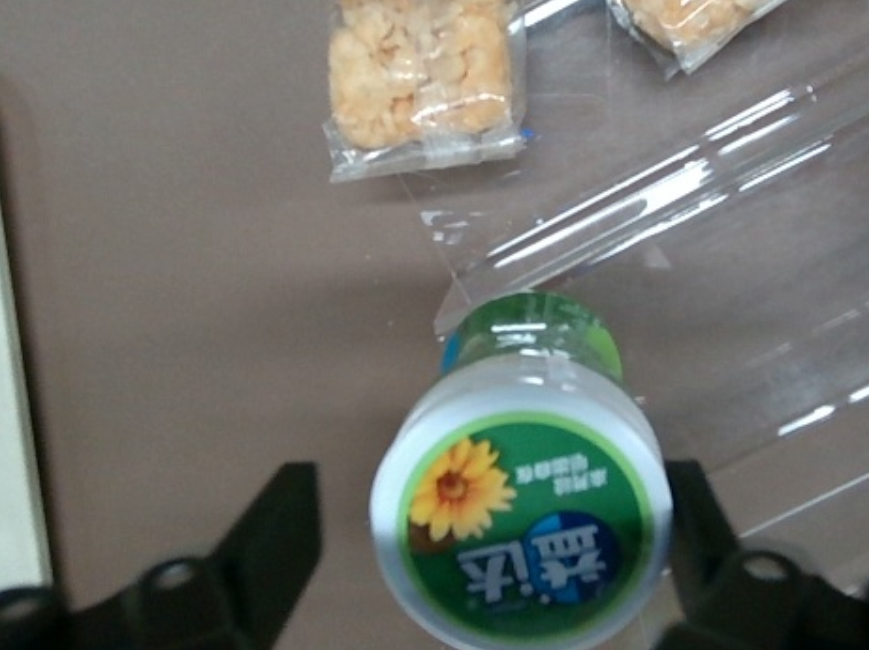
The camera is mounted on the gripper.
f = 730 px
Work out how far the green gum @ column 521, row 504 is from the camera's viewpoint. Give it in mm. It's about 132 millimeters away.
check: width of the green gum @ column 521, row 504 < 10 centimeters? yes
